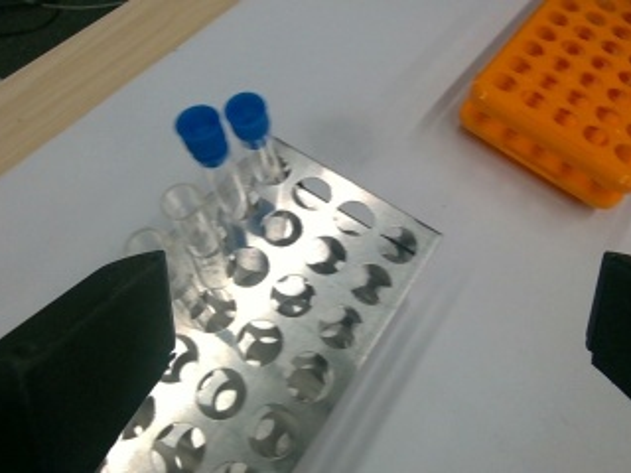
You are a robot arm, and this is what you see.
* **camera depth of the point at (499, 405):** 233 millimeters
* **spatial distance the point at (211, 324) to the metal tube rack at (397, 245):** 87 millimeters
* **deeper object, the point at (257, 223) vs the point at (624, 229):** the point at (624, 229)
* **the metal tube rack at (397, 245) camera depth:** 193 millimeters
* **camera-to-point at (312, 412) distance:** 161 millimeters
